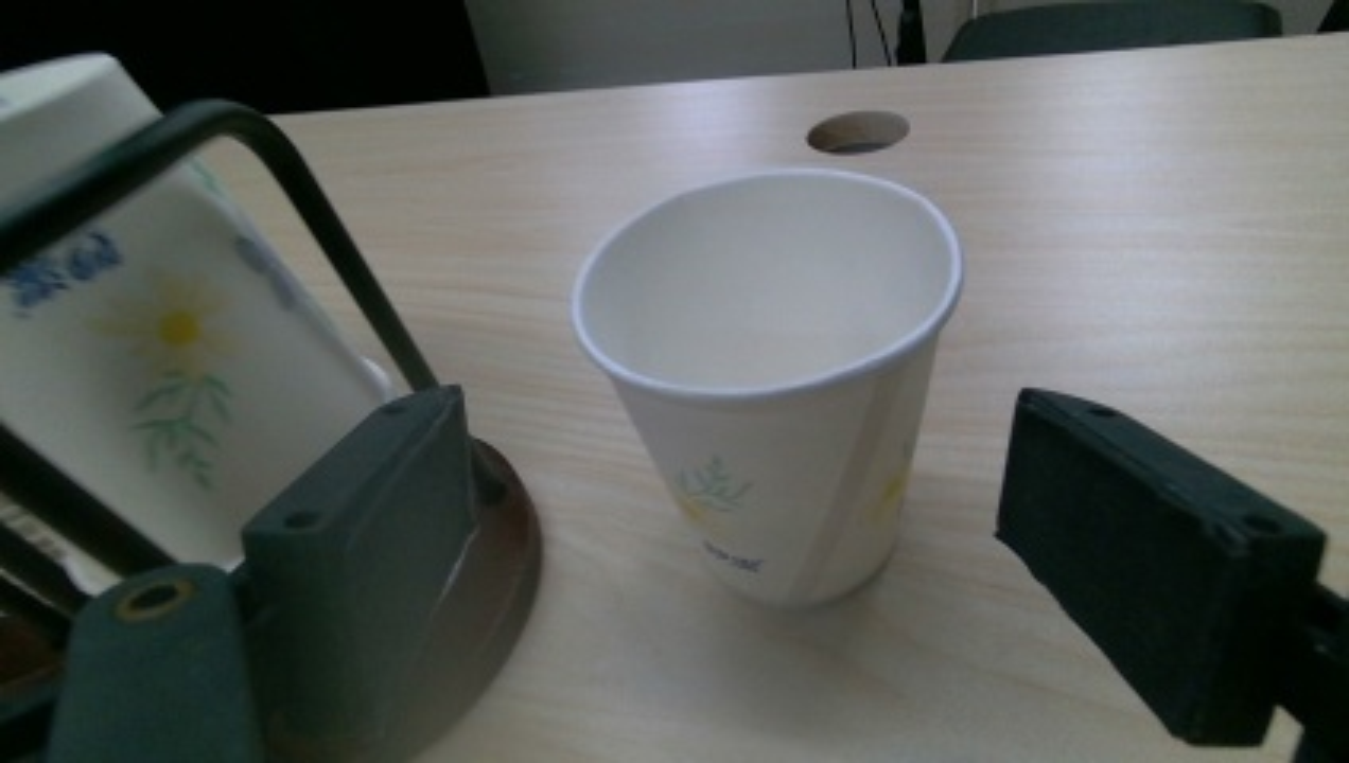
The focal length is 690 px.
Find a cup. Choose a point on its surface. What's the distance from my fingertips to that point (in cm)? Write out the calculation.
Where the fingertips would meet: pixel (727, 433), depth ≈ 11.2 cm
Cup: pixel (765, 294), depth ≈ 17.1 cm
Forward = object depth − fingertip depth = 17.1 − 11.2 = 5.9 cm
Right of the fingertips ≈ 1.4 cm
Down from the fingertips ≈ -3.0 cm
Distance = √(forward² + right² + down²) = √(5.9² + 1.4² + (-3.0)²) = 6.8 cm
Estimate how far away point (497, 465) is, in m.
0.203
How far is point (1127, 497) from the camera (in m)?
0.074
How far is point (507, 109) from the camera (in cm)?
47.4
